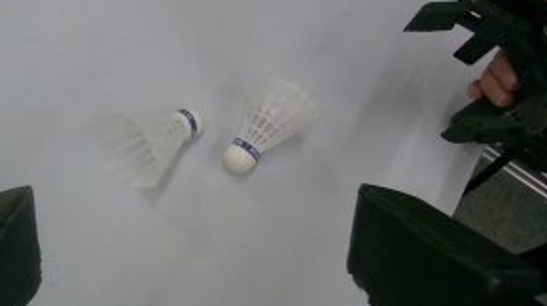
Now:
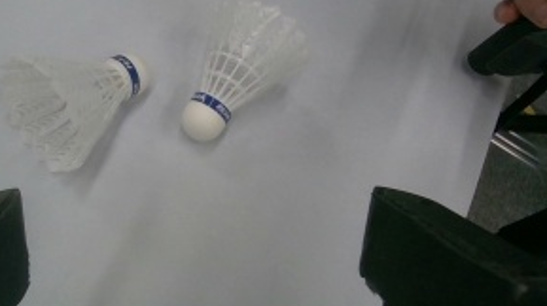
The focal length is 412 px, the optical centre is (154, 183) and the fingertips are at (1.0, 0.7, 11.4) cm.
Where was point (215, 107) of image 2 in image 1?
[248, 150]
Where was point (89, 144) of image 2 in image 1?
[161, 171]
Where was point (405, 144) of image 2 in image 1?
[395, 182]
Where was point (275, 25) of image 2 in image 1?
[294, 96]
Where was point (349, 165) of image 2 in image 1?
[349, 195]
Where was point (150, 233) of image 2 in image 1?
[197, 236]
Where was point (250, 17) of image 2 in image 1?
[277, 90]
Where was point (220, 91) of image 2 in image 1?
[253, 138]
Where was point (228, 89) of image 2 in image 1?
[259, 138]
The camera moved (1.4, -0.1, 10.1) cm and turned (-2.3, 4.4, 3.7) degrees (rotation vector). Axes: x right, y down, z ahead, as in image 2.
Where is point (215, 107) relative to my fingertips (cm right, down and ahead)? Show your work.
Same point in image 1: (248, 150)
Lens distortion: small
Without the rotation = (248, 150) rotated by (2.3, -4.4, -3.7) degrees = (213, 129)
Parallax in y = 129 - 107 = 22 px
Pixels from centre = 129 - 183 = -54 px
Depth = (focal length * move down - pixels from centre * move ahead) / parallax = (412 * (-0.1) - (-54) * 10.1) / 22 = (-41.2 - (-545.4)) / 22 = 504.2 / 22 = 22.9 cm
Right of the camera = (x - centre x) * depth / focal length = (215 - 154) * 22.9 / 412 = 3.4 cm
Down from the camera = (y - centre y) * depth / focal length = (107 - 183) * 22.9 / 412 = -4.2 cm
From the fingertips = (right, down, depth) - fingertips = (3.4, -4.2, 22.9) - (1.0, 0.7, 11.4) = (2.4, -4.9, 11.5) cm
Between the fingers? no
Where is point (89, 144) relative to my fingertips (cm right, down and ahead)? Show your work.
Same point in image 1: (161, 171)
Lens distortion: small
Without the rotation = (161, 171) rotated by (2.3, -4.4, -3.7) degrees = (128, 155)
Parallax in x = 128 - 89 = 39 px
Pixels from centre = 128 - 154 = -26 px
Depth = (focal length * move right - pixels from centre * move ahead) / parallax = (412 * 1.4 - (-26) * 10.1) / 39 = (576.8 - (-262.6)) / 39 = 839.4 / 39 = 21.5 cm
Right of the camera = (x - centre x) * depth / focal length = (89 - 154) * 21.5 / 412 = -3.4 cm
Down from the camera = (y - centre y) * depth / focal length = (144 - 183) * 21.5 / 412 = -2.0 cm
From the fingertips = (right, down, depth) - fingertips = (-3.4, -2.0, 21.5) - (1.0, 0.7, 11.4) = (-4.4, -2.7, 10.1) cm
Between the fingers? no
